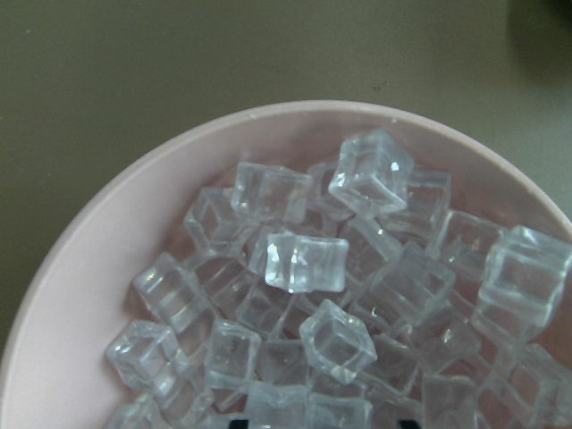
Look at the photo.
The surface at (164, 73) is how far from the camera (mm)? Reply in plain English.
The z-distance from the camera to the surface at (164, 73) is 236 mm.
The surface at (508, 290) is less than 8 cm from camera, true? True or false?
false
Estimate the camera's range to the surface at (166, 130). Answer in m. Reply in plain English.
Looking through the camera, the surface at (166, 130) is about 0.23 m away.
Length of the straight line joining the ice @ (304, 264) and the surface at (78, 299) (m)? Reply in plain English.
In the real scene, the ice @ (304, 264) and the surface at (78, 299) are separated by 0.08 m, point to point.
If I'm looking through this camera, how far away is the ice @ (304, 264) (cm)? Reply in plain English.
The ice @ (304, 264) is at a depth of 16 cm.
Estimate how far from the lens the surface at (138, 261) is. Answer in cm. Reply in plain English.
The surface at (138, 261) lies at roughly 17 cm from the camera.
